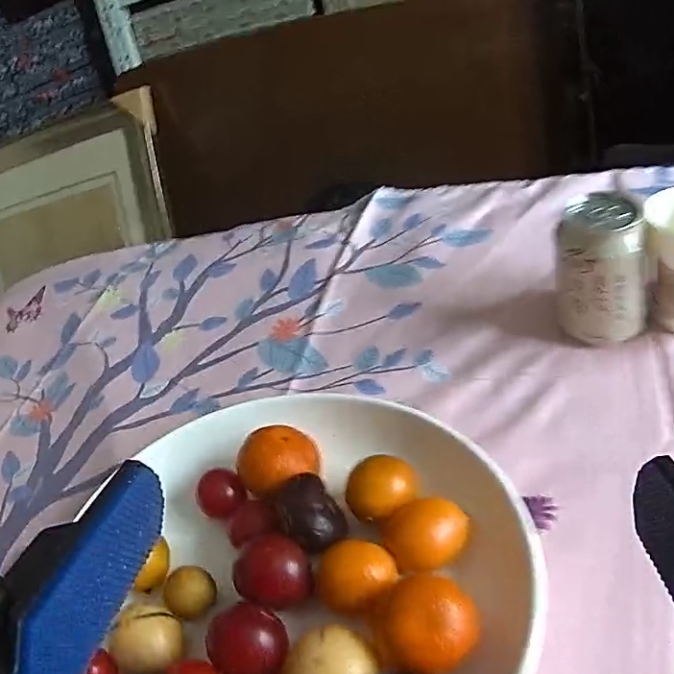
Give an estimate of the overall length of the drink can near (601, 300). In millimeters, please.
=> ~101 millimeters.
